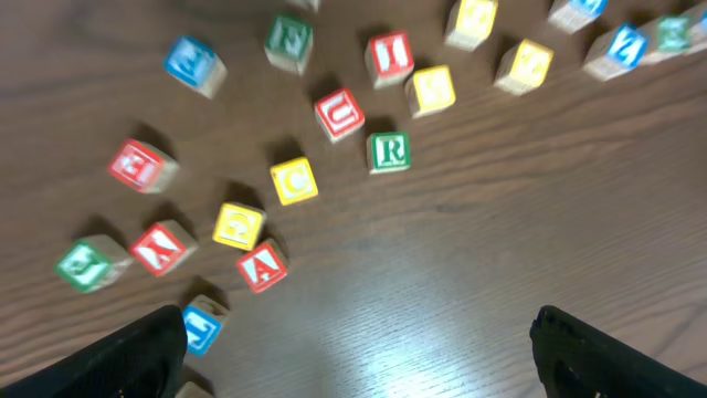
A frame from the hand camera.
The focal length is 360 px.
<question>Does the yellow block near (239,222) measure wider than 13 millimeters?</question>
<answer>Yep.</answer>
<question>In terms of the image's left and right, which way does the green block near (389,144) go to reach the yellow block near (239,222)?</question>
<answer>Left.</answer>
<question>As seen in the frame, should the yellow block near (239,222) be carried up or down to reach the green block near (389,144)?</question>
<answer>Up.</answer>
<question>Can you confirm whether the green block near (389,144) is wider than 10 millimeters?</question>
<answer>Yep.</answer>
